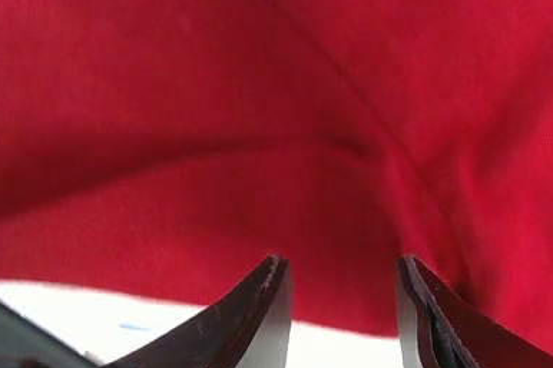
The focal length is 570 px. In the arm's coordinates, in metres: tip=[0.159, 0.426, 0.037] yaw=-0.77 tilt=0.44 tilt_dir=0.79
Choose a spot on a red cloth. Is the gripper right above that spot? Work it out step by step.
Red cloth: at (168, 65)
Going straight down, the gripper lands at: (341, 243)
Offset right in the image ≈ -0.045 m
Offset up in the image ≈ 0.049 m
Image right, in the arm's axes = (cos(yaw), sin(yaw)) = (cos(-0.77), sin(-0.77)) = (0.718, -0.696)
Image up, in the arm's axes = (-sin(yaw), cos(yaw)) = (0.696, 0.718)
Move = offset right * image right + offset up * image up = -0.045 * (0.718, -0.696) + 0.049 * (0.696, 0.718) = (0.002, 0.067) m
Target = tip + move = (0.159, 0.426) + (0.002, 0.067) = (0.161, 0.493) m
Distance to move = sqrt(0.002^2 + 0.067^2) = 0.067 m
Lined up (within 0.02 m)? 0.067 >= 0.02, so no
